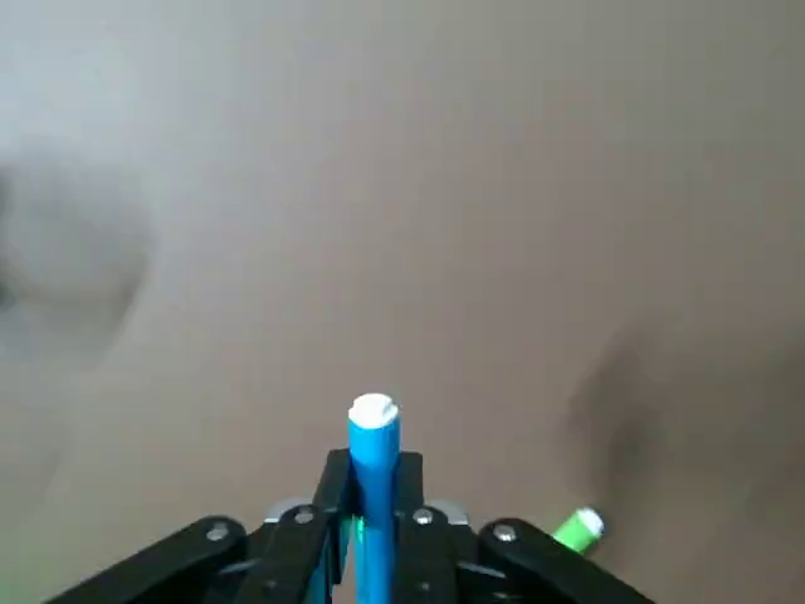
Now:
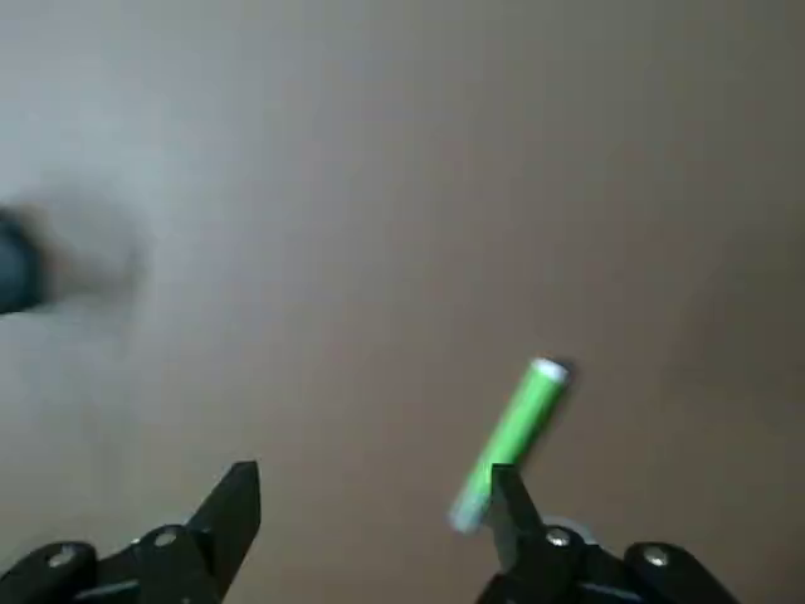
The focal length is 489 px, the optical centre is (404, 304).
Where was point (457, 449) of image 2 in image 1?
hidden
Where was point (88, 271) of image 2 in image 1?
[76, 281]
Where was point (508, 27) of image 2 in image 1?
[676, 183]
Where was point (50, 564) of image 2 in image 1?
on the gripper
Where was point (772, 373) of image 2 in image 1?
out of view
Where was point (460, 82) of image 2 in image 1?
[608, 221]
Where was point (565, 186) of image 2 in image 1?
[675, 356]
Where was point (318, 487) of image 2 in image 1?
hidden
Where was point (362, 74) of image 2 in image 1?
[504, 176]
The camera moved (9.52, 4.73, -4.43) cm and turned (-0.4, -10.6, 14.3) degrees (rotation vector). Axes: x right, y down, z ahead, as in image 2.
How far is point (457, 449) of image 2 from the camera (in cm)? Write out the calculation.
Match in image 1: hidden, so can't triangulate
Depth by eye: about 31.9 cm
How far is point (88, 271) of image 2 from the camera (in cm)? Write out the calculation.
Match in image 1: (76, 281)
Lens distortion: small
With the camera's turn undone = (76, 281) rotated by (0.4, 10.6, -14.3) degrees = (197, 343)
Disparity in x = 197 - 88 = 109 px
Pixels from centre = 197 - 404 = -207 px
Depth = (focal length * move right - pixels from centre * move ahead) / disparity = (489 * 9.52 - (-207) * (-4.43)) / 109 = (4655.28 - 917.01) / 109 = 3738.27 / 109 = 34.3 cm
